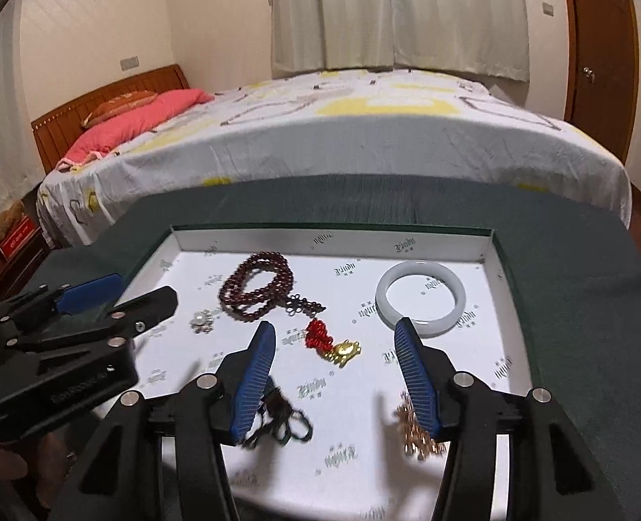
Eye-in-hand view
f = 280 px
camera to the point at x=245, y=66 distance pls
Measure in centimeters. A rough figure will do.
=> Approximately 158 cm.
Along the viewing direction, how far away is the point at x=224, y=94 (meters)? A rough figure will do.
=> The point at x=224, y=94 sits about 1.58 m away.
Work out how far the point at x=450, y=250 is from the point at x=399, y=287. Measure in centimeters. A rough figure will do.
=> I get 6 cm.
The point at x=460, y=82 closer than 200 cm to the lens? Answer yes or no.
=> yes
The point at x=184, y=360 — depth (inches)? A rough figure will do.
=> Estimated at 7 in.
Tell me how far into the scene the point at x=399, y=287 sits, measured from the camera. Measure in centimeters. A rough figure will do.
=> 21 cm from the camera.
